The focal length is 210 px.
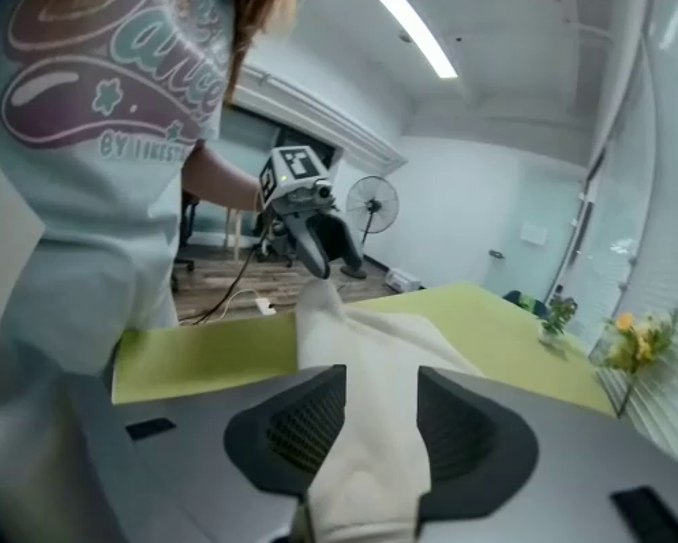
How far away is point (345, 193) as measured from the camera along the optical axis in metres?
3.450

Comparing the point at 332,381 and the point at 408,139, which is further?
the point at 408,139

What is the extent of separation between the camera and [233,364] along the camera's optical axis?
20.3 cm

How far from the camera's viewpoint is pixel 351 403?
18.5 centimetres

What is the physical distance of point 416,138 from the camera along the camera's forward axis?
305.7 centimetres

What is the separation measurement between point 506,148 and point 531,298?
230.4 centimetres

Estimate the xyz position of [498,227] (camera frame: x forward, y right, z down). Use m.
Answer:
(2.096, 2.007, -0.571)

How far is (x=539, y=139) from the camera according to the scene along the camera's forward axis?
1.589 meters

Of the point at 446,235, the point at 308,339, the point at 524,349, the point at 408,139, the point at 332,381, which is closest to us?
the point at 332,381

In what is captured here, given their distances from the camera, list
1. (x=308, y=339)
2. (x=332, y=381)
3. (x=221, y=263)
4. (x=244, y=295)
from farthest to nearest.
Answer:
1. (x=221, y=263)
2. (x=244, y=295)
3. (x=308, y=339)
4. (x=332, y=381)

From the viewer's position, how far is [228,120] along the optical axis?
2129 mm

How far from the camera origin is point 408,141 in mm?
3179

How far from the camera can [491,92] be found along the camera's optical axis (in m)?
1.938

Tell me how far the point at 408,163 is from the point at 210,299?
345.3 cm

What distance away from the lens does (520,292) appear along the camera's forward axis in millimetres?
1079

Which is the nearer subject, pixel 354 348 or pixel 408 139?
pixel 354 348

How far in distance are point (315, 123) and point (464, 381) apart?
320.5cm

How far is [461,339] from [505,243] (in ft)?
8.217

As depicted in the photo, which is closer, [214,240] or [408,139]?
[214,240]

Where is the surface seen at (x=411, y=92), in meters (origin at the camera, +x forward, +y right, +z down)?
(2.797, 1.143, -3.221)

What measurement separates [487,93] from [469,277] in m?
2.934

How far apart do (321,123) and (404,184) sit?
167.3cm

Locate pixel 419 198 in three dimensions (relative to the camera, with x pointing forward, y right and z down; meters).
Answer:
(3.019, 1.265, -1.185)
